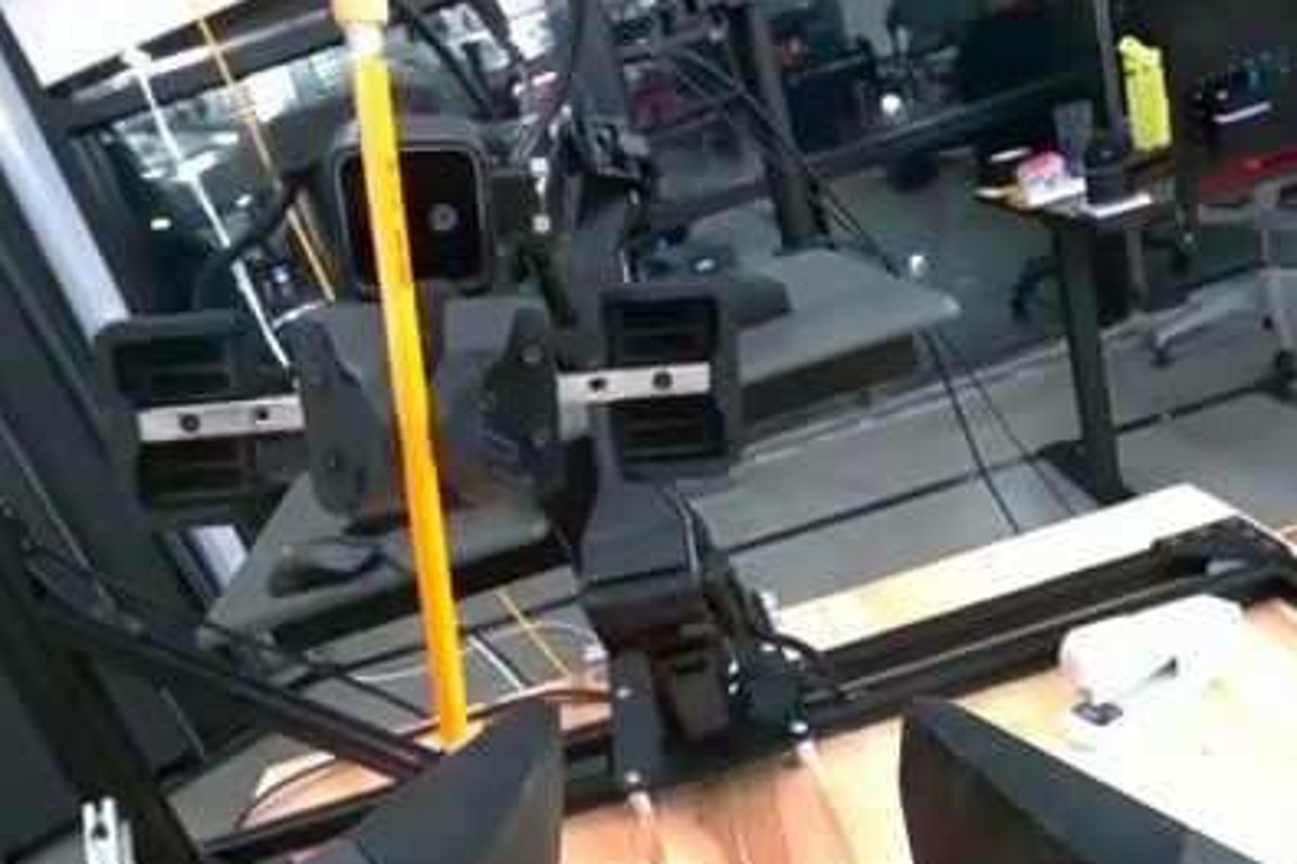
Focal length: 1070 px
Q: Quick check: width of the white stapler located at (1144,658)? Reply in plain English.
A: roughly 2.2 inches
